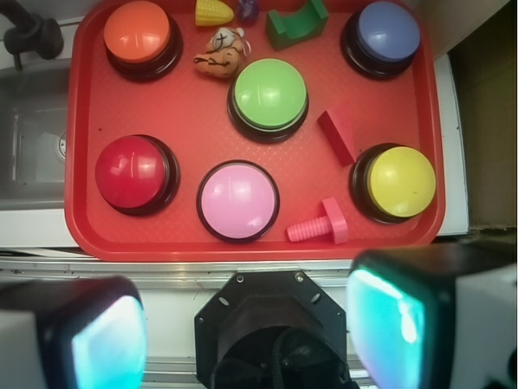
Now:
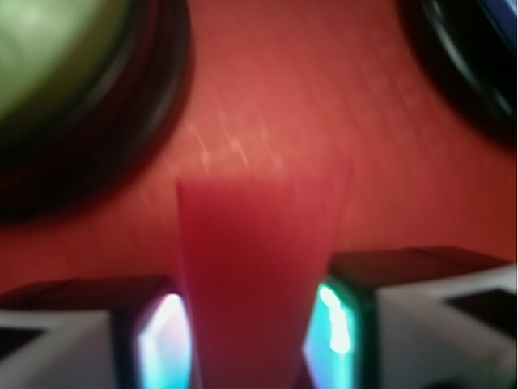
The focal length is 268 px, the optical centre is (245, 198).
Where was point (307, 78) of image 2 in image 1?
[332, 85]
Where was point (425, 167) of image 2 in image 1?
[370, 94]
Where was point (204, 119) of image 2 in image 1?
[314, 105]
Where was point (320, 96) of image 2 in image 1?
[337, 88]
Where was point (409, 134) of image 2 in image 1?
[362, 88]
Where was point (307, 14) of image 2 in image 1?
[326, 70]
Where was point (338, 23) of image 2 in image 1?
[334, 68]
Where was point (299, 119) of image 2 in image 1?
[334, 96]
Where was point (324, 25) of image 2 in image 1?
[331, 70]
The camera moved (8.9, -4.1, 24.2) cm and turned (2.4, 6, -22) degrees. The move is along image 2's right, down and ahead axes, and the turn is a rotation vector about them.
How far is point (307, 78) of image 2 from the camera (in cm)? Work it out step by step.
In image 1: (332, 85)
Lens distortion: small
Corrected for the turn = (332, 85) rotated by (-2.4, -6, 22) degrees = (333, 135)
Shift in y = 135 - 78 = 57 px
Pixels from centre = 135 - 198 = -63 px
Depth = (focal length * move down - pixels from centre * move ahead) / shift = (268 * (-4.1) - (-63) * 24.2) / 57 = (-1098.8 - (-1524.6)) / 57 = 425.8 / 57 = 7.5 cm
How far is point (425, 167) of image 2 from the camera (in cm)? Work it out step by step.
In image 1: (370, 94)
Lens distortion: too large to triangulate
Depth by eye: about 7.9 cm
